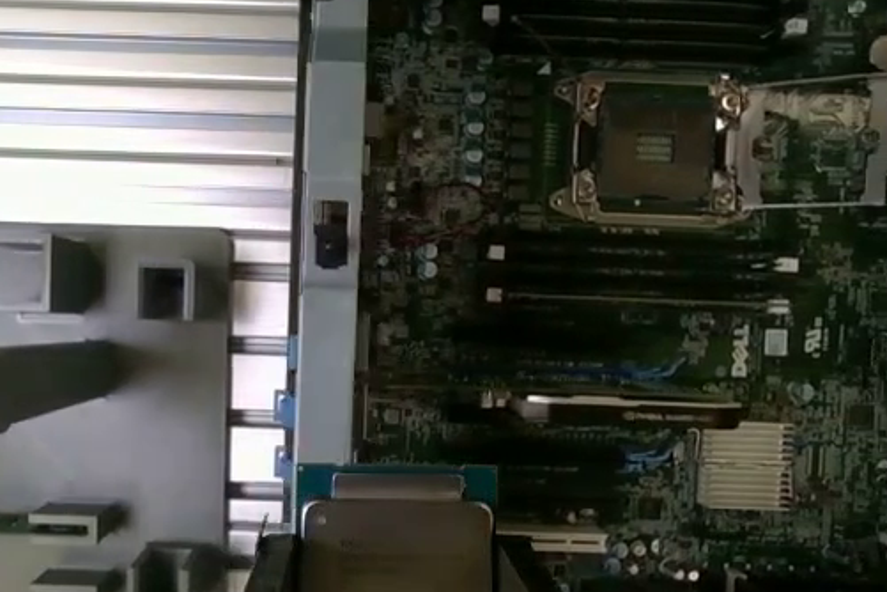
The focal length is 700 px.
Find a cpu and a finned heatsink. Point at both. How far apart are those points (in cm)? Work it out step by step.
Cpu: pixel (393, 578), depth ≈ 15.6 cm
Finned heatsink: pixel (746, 465), depth ≈ 35.1 cm
Difference in the image plane ≈ 19.3 cm
Depth difference = 35.1 - 15.6 = 19.5 cm
Straight-line distance = √(difference in the image plane² + depth difference²) = √(19.3² + 19.5²) = 27.4 cm
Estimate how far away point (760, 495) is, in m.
0.353
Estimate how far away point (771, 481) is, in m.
0.352
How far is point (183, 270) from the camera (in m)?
0.335
